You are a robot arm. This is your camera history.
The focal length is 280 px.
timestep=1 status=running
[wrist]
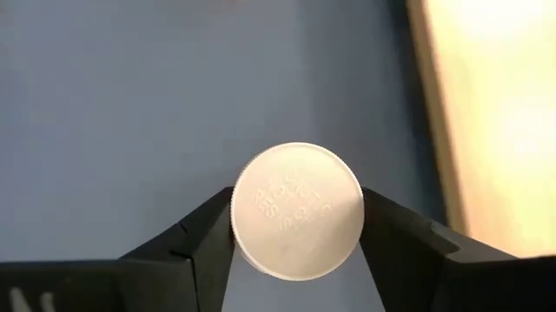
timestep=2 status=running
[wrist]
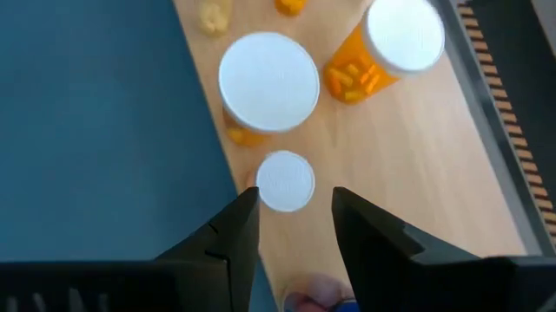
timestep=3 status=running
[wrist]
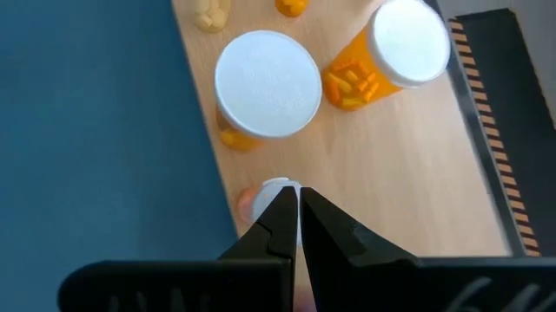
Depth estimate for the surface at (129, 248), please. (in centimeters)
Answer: The depth is 19.0 centimeters.
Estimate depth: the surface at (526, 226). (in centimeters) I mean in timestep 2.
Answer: It's 131.6 centimeters away.
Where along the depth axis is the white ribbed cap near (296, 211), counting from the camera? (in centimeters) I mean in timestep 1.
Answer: Looks like 9.5 centimeters.
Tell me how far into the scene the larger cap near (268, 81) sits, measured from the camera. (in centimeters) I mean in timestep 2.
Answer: Looks like 12.5 centimeters.
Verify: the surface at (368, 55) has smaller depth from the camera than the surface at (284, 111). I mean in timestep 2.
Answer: nope
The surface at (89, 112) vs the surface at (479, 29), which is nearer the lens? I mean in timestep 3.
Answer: It's the surface at (89, 112).
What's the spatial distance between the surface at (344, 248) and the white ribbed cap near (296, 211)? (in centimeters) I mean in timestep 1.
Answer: They're about 2.0 centimeters apart.
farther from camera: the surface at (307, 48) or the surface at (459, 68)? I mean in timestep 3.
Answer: The farther one is the surface at (459, 68).
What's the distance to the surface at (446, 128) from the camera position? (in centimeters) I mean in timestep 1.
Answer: The depth is 14.9 centimeters.
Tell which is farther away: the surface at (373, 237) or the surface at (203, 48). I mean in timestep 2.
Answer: The surface at (203, 48).
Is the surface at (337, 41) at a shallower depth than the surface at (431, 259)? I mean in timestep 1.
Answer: nope
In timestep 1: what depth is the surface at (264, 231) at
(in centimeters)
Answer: Approximately 9.2 centimeters.
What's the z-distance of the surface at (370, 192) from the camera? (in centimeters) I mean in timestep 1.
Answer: 9.9 centimeters, roughly.
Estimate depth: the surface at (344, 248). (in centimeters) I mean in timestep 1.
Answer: 9.4 centimeters or so.
